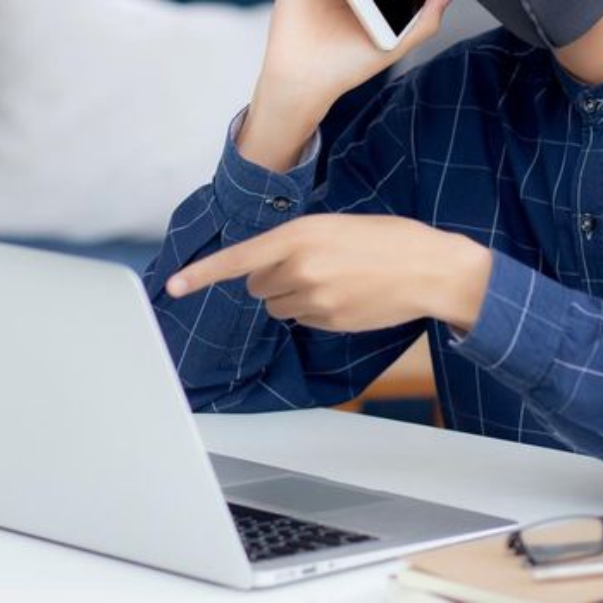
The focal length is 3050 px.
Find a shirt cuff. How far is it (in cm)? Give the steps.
Position in the image: (522, 324)
Endpoints: (491, 374), (552, 279)
Apparent span = sqrt((552 - 491)^2 + (374 - 279)^2) = 113 px
Actual span: about 7.7 cm
Depth = focal length * actual span / apparent span = 3050 * 7.7 / 113 = 207.8 cm
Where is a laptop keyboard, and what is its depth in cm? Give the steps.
Position in the image: (285, 534)
Endpoints: (235, 528), (372, 540)
Apparent span = sqrt((372 - 235)^2 + (540 - 528)^2) = 138 px
Actual span: about 9.2 cm
Depth = focal length * actual span / apparent span = 3050 * 9.2 / 138 = 203.3 cm
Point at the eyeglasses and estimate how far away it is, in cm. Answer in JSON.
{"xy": [602, 538], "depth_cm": 187.0}
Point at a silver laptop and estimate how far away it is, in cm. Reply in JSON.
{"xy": [88, 416], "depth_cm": 193.9}
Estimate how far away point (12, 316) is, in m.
1.946
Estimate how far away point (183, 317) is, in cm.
262.7
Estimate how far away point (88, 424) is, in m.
1.946
